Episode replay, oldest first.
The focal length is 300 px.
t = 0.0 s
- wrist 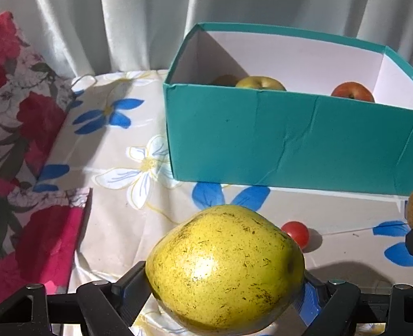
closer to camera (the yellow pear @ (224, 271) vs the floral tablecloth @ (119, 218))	The yellow pear.
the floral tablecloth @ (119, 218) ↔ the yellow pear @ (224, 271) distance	8 in.
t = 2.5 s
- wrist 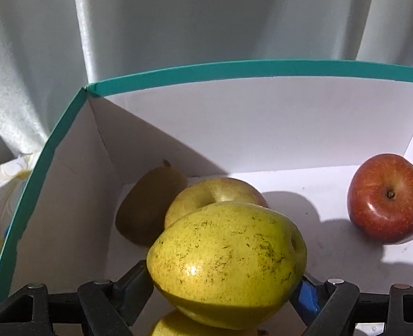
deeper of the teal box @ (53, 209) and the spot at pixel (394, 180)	The spot at pixel (394, 180).
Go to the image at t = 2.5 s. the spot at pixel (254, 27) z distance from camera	12 in.
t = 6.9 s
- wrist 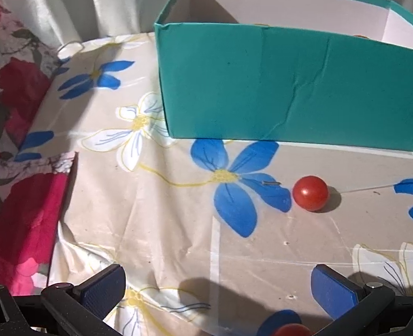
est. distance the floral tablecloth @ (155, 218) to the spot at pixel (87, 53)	13 in.
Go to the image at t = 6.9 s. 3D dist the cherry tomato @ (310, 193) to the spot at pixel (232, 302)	4 in.
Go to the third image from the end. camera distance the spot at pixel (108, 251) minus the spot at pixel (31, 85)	-4 in.
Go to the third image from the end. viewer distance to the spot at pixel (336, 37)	15 in.
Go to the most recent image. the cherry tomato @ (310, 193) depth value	8 in.
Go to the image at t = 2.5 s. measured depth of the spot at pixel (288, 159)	10 in.
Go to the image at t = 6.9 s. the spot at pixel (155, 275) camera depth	7 in.
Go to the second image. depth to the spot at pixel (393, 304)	3 in.
